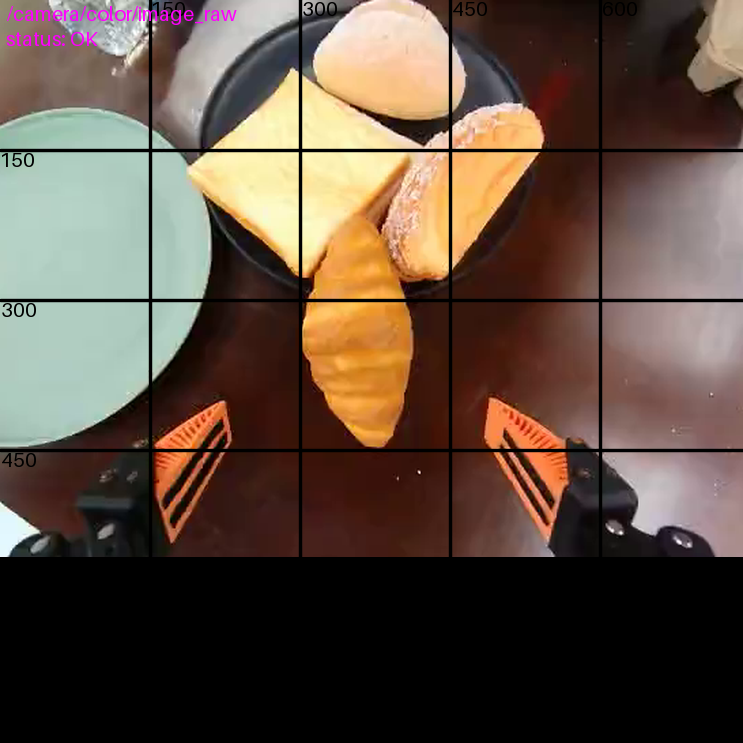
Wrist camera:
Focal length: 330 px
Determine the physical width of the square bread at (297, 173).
Approximately 11.6 cm.
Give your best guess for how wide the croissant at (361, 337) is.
Approximately 6.6 cm.
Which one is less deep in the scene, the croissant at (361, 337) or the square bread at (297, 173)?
The croissant.
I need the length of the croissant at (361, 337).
Approximately 14.1 cm.
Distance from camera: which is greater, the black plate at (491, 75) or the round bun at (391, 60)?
The black plate.
